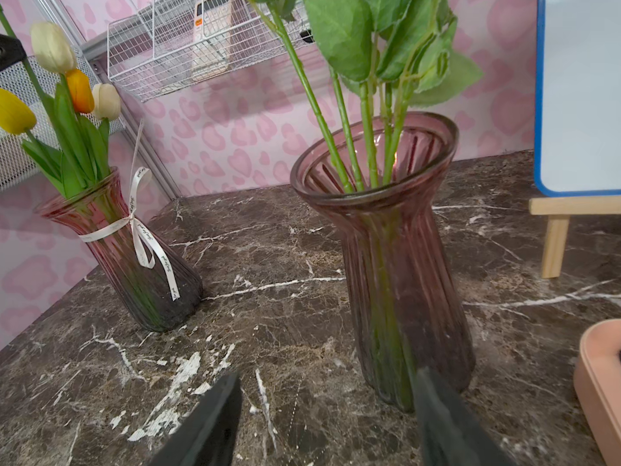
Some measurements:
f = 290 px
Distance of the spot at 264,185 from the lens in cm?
79.9 cm
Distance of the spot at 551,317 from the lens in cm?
27.4 cm
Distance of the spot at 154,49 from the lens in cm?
65.3 cm
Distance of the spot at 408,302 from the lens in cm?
19.4 cm
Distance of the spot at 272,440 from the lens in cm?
28.6 cm
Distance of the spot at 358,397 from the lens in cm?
28.6 cm
